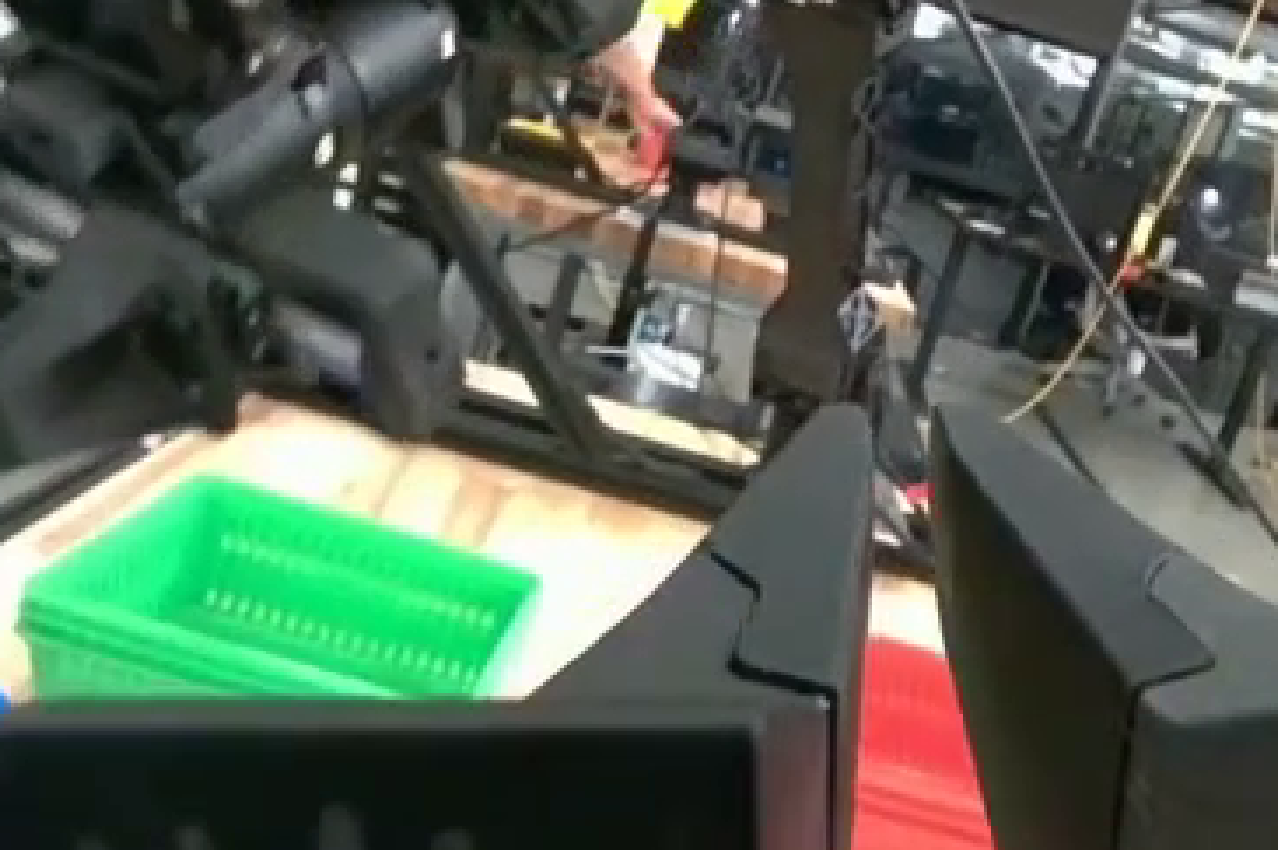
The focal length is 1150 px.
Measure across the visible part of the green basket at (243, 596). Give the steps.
Real span ≈ 17.7 cm
Opposite edges: (29, 587), (537, 587)
Apparent span = 537 − 29 = 508 px
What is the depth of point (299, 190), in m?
0.28
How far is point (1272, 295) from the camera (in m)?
4.04
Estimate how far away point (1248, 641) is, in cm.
6.2
